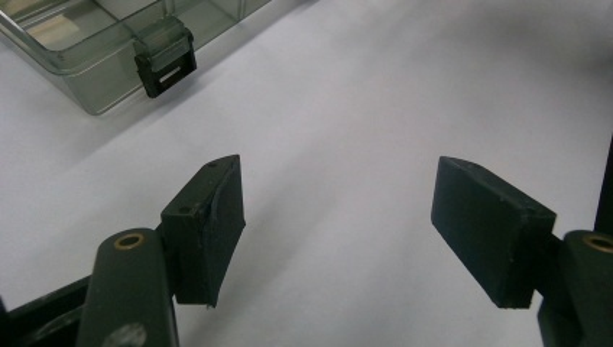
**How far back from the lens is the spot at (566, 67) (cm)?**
24.8 cm.

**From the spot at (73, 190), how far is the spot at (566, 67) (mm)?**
339 mm.

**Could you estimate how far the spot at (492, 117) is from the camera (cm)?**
20.3 cm.

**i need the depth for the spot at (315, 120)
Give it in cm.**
16.8 cm.

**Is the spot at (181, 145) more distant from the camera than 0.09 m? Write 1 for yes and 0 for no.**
1

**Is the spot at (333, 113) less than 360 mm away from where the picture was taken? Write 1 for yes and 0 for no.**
1

